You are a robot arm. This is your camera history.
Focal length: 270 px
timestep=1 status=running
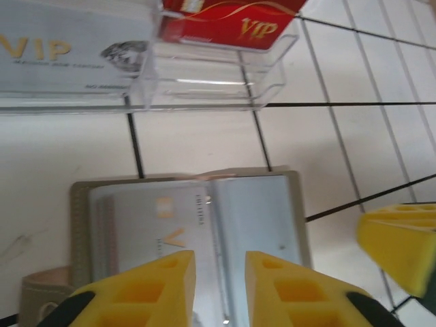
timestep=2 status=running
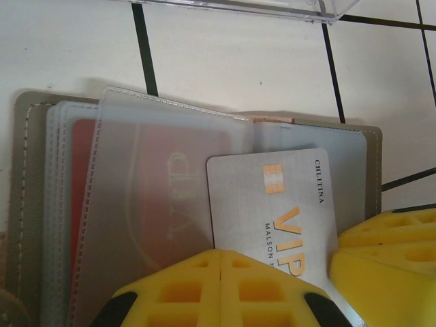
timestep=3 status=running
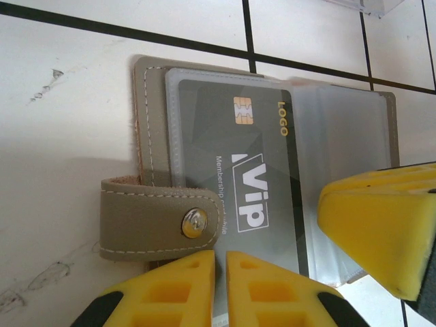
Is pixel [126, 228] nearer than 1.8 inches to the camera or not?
no
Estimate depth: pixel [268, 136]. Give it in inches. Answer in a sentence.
In this image, the depth of pixel [268, 136] is roughly 4.5 inches.
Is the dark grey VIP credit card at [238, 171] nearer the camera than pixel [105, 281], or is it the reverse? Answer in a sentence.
Out of the dark grey VIP credit card at [238, 171] and pixel [105, 281], closest to the camera is pixel [105, 281].
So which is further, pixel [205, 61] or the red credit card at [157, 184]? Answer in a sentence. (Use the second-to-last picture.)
Between the red credit card at [157, 184] and pixel [205, 61], the one that lies farther from the camera is pixel [205, 61].
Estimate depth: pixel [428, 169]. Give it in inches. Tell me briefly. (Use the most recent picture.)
Pixel [428, 169] is at a depth of 4.2 inches.
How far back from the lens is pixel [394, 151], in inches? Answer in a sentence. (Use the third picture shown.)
The estimated depth of pixel [394, 151] from the camera is 6.5 inches.
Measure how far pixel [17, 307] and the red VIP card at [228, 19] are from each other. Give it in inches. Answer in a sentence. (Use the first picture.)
The Euclidean distance from pixel [17, 307] to the red VIP card at [228, 19] measures 7.3 inches.
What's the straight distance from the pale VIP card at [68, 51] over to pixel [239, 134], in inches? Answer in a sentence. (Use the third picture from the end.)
A straight line from the pale VIP card at [68, 51] to pixel [239, 134] would be 4.8 inches long.
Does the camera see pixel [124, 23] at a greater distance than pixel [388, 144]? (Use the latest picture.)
no
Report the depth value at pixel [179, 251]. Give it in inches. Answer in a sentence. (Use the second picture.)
From the look of it, pixel [179, 251] is 3.5 inches from the camera.
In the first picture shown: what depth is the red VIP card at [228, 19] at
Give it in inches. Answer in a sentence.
The distance from the camera to the red VIP card at [228, 19] is 6.4 inches.
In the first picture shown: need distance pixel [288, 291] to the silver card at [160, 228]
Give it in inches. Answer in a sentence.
Going straight from pixel [288, 291] to the silver card at [160, 228] covers 3.6 inches.
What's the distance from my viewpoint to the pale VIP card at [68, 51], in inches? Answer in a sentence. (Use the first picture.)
The camera sees the pale VIP card at [68, 51] at a depth of 4.9 inches.
